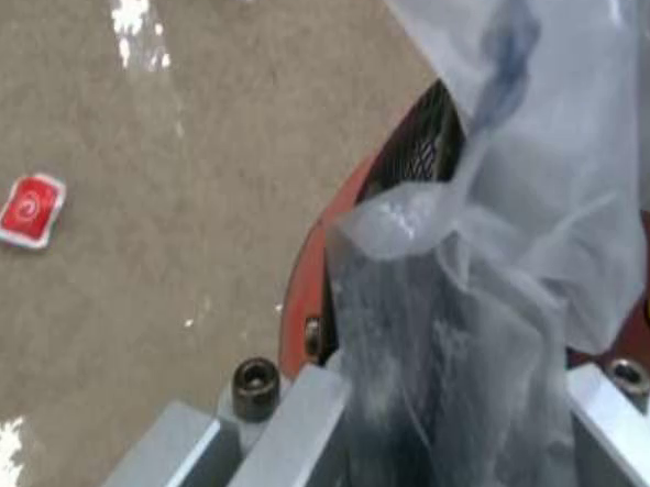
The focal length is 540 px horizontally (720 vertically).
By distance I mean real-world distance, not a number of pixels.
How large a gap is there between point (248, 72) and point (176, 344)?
0.230 metres

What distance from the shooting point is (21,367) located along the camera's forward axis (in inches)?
17.42

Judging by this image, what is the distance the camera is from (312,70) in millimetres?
598

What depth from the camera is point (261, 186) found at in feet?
1.774

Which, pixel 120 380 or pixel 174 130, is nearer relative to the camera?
pixel 120 380

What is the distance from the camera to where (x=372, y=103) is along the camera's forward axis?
23.84 inches

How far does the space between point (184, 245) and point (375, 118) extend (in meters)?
0.235

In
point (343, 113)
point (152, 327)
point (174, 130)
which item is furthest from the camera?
point (343, 113)

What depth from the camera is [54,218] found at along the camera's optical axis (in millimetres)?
477

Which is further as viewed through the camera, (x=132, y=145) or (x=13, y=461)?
(x=132, y=145)

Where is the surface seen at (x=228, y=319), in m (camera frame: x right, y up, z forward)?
(-0.086, -0.051, 0.495)

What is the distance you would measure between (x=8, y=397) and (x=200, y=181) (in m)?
0.207

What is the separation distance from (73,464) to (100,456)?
0.020m

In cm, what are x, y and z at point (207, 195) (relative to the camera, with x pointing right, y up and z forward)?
(-11.2, 3.5, 52.4)

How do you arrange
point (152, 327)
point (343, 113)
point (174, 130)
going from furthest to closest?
1. point (343, 113)
2. point (174, 130)
3. point (152, 327)

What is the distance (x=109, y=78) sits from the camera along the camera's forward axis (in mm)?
534

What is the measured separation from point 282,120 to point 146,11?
16.4 centimetres

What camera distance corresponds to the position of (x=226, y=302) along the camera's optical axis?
499mm

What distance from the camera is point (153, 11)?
0.567m

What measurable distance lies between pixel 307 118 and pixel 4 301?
305mm

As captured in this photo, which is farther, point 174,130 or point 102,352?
point 174,130

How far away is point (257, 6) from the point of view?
0.604 m

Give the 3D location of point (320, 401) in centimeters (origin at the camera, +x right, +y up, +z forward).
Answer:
(-0.1, -1.9, 8.7)
